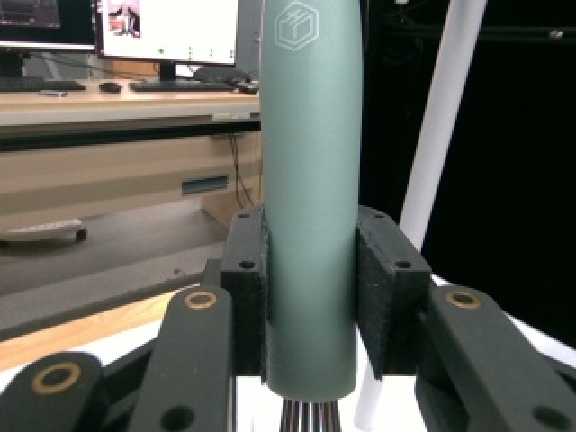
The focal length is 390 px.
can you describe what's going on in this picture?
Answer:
a dark two-jawed gripper is holding a smooth grey-green object upright, with thin metal prongs or wires poking out of its bottom end. behind it on the left is a wooden desk with screens, keyboards and a mouse. the right side is mostly black, with a white pole slanting across it.
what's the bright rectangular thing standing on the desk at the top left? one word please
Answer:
monitor
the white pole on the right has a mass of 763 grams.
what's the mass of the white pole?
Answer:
the white pole has a mass of 763 grams.
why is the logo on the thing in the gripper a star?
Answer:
it's not a star, it's a hexagon with a cube-like design
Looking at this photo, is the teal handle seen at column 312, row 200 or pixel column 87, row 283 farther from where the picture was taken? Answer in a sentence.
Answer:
Given the teal handle seen at column 312, row 200 and pixel column 87, row 283, the farther one from the lens is pixel column 87, row 283.
